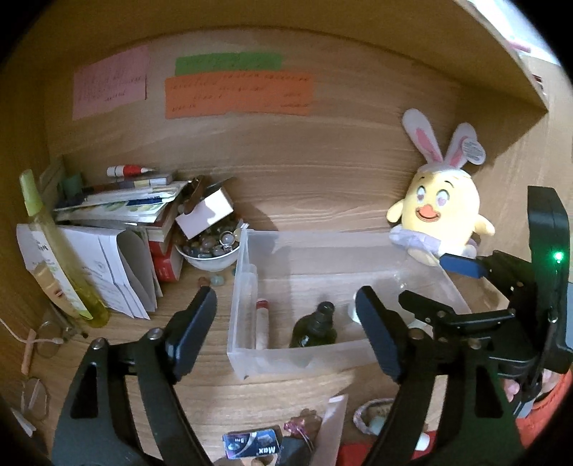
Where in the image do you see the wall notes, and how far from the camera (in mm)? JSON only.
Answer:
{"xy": [238, 95], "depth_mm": 250}

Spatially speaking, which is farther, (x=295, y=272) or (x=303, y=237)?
(x=295, y=272)

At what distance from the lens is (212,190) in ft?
0.854

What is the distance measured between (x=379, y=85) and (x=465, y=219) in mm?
250

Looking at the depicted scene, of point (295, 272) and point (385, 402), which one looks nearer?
point (385, 402)

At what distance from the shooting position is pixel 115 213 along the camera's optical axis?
7.07 inches

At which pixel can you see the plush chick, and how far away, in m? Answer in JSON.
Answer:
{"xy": [442, 219], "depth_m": 0.277}

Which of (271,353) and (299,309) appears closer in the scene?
(271,353)

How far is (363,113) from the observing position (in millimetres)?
294

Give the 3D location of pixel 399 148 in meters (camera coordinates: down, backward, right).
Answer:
(-0.150, -0.338, 0.204)

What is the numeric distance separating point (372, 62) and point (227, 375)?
45.3 cm

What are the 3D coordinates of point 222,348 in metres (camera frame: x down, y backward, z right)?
(0.130, -0.214, -0.071)

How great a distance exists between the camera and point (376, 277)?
0.318m

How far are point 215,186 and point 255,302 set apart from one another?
0.154 metres

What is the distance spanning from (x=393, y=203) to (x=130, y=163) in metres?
0.478

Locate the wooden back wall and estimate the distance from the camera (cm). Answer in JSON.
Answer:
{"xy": [304, 172], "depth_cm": 33.7}

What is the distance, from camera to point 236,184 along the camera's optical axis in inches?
12.79

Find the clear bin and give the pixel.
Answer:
(247, 272)

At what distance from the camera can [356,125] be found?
0.304m

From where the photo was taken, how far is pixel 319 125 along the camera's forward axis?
0.296 m

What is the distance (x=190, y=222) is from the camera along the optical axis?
25.9 cm
